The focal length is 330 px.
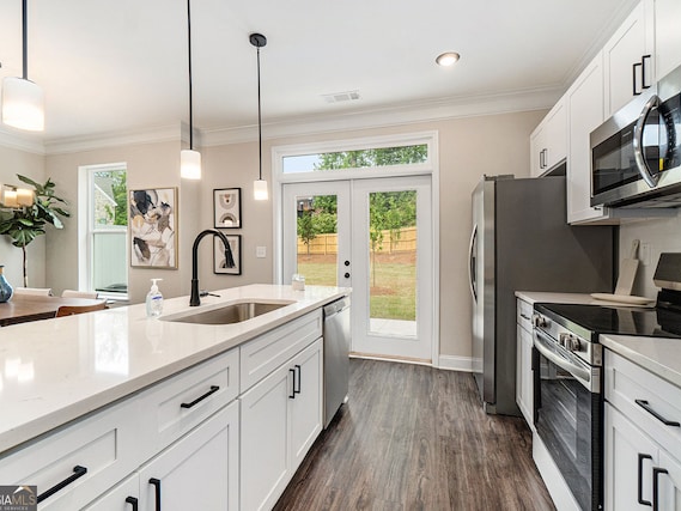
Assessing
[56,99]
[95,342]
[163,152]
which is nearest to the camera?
[95,342]

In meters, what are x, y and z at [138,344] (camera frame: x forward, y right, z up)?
(1.09, -0.66, -0.29)

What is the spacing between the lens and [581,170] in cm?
208

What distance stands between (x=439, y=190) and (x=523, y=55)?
1297 millimetres

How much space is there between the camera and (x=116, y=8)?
7.05 feet

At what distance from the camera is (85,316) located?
1519 mm

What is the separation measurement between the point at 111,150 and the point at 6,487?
500cm

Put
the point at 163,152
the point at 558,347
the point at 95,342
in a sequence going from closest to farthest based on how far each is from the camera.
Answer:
the point at 95,342 → the point at 558,347 → the point at 163,152

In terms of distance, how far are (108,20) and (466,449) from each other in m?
3.66

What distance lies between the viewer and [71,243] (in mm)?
4739

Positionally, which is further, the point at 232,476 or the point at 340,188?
the point at 340,188

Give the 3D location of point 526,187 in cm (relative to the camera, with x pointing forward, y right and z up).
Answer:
(241, 136, 50)

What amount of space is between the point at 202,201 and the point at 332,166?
5.99 feet

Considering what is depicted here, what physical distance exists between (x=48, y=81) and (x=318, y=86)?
2.50m

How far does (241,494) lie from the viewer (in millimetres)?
1225

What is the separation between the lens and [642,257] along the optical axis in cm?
208

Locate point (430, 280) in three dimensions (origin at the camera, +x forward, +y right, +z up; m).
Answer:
(3.56, 0.97, -0.27)

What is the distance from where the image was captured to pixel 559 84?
303cm

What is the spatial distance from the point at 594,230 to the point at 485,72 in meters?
1.60

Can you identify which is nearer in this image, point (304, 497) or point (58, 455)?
point (58, 455)

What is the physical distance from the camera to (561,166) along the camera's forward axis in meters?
2.56

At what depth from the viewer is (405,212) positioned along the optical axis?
3655 mm
